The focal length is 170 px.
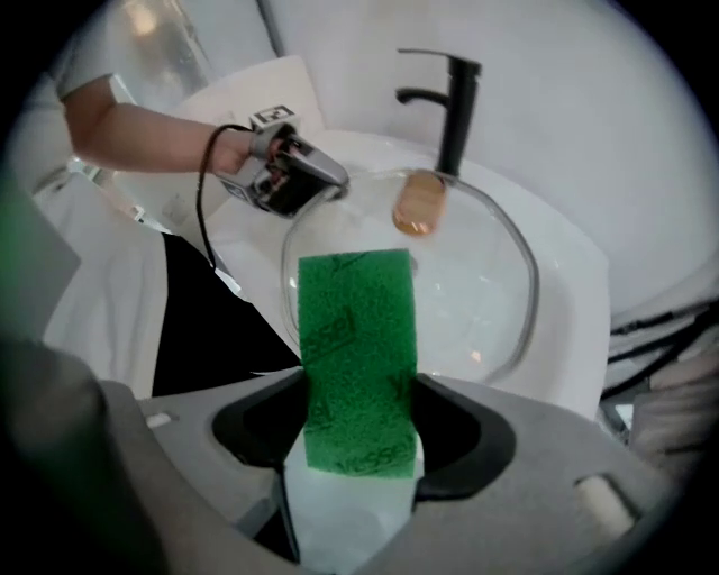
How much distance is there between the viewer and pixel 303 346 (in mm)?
96

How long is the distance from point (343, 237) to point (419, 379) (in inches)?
7.11

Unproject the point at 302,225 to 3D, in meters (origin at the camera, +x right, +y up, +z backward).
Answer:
(-0.083, 0.084, -0.225)

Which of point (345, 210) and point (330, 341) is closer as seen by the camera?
point (330, 341)

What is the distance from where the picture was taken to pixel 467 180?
22.6 cm

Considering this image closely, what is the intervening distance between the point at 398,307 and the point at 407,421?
7.4 centimetres

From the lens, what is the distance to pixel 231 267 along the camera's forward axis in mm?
207

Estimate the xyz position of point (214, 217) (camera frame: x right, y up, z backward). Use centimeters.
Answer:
(-29.5, 13.5, -26.4)

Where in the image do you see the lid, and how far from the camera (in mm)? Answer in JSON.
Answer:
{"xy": [483, 292], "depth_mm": 166}

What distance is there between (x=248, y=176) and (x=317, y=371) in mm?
233

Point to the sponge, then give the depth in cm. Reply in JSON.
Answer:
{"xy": [355, 348], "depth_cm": 9.6}

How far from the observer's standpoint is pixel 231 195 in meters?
0.281

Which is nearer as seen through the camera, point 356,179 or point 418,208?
point 418,208

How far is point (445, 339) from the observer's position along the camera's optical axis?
0.504ft

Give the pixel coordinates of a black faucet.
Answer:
(455, 101)

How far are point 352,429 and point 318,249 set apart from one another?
18.7cm

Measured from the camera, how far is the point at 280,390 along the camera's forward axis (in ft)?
0.239

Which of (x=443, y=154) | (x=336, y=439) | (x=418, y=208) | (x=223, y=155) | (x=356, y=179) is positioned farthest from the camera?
(x=356, y=179)

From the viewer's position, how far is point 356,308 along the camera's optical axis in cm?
9.9

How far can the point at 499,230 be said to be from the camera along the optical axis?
0.189 metres
